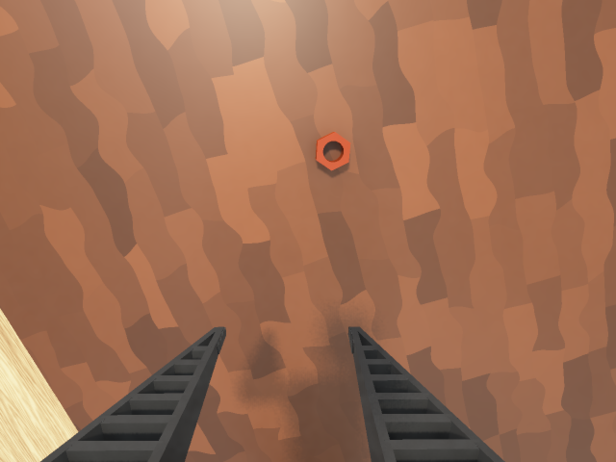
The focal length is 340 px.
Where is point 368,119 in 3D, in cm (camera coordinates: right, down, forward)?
(4.8, -8.9, 27.2)

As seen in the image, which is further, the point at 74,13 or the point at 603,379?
the point at 603,379

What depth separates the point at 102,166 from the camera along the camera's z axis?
0.900 feet

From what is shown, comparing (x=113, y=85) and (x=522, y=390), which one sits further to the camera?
(x=522, y=390)

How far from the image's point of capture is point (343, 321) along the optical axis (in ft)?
1.064

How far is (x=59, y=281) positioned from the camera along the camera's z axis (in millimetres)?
301

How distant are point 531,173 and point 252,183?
0.237m

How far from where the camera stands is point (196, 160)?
0.276 metres

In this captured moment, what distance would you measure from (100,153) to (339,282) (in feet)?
0.743

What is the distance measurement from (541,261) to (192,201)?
318 mm

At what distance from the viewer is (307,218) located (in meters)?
0.294

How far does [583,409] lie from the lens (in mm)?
367

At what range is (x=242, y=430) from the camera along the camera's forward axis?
357 mm

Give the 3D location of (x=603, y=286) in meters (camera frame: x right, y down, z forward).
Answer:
(0.282, 0.053, 0.324)

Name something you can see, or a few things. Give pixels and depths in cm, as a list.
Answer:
- nut [343,155]: 26.6 cm

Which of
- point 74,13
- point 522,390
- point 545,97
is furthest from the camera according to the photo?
point 522,390

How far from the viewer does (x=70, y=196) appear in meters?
0.280

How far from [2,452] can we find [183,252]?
189.4 centimetres
